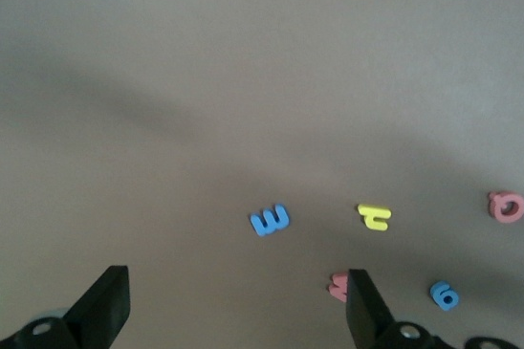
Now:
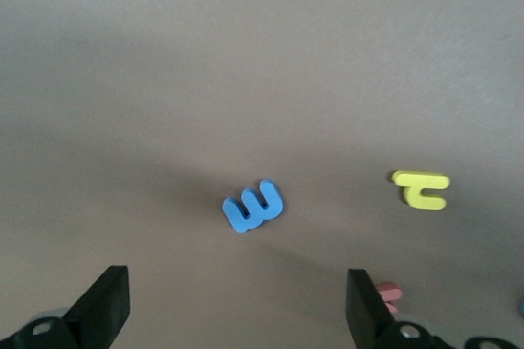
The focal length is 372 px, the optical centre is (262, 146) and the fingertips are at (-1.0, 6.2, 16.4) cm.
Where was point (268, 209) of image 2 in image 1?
[279, 222]
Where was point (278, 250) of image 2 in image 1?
[283, 249]
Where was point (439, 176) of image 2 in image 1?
[385, 210]
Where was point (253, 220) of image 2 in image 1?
[269, 228]
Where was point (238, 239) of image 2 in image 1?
[258, 240]
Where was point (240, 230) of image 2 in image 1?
[260, 234]
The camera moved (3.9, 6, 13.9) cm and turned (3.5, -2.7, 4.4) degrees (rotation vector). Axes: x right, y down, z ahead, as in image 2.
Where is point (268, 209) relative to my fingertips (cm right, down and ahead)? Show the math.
Same point in image 1: (279, 222)
Lens distortion: small
Without the rotation = (279, 222) rotated by (-3.5, 2.7, -4.4) degrees = (304, 244)
Disparity in x = 304 - 268 = 36 px
Pixels from centre = 304 - 262 = 42 px
Depth = (focal length · move right - pixels from centre · move ahead) / disparity = (372 · 3.9 - 42 · 13.9) / 36 = (1450.8 - 583.8) / 36 = 867 / 36 = 24.1 cm
Right of the camera = (x - centre x) · depth / focal length = (268 - 262) · 24.1 / 372 = 0.4 cm
Down from the camera = (y - centre y) · depth / focal length = (209 - 146) · 24.1 / 372 = 4.1 cm
From the fingertips = (right, down, depth) - fingertips = (0.4, 4.1, 24.1) - (-1.0, 6.2, 16.4) = (1.4, -2.1, 7.7) cm
Between the fingers? no
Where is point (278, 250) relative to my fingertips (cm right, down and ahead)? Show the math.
Same point in image 1: (283, 249)
Lens distortion: small
Without the rotation = (283, 249) rotated by (-3.5, 2.7, -4.4) degrees = (310, 272)
Disparity in x = 310 - 278 = 32 px
Pixels from centre = 310 - 262 = 48 px
Depth = (focal length · move right - pixels from centre · move ahead) / disparity = (372 · 3.9 - 48 · 13.9) / 32 = (1450.8 - 667.2) / 32 = 783.6 / 32 = 24.5 cm
Right of the camera = (x - centre x) · depth / focal length = (278 - 262) · 24.5 / 372 = 1.1 cm
Down from the camera = (y - centre y) · depth / focal length = (250 - 146) · 24.5 / 372 = 6.8 cm
From the fingertips = (right, down, depth) - fingertips = (1.1, 6.8, 24.5) - (-1.0, 6.2, 16.4) = (2.1, 0.6, 8.1) cm
Between the fingers? no
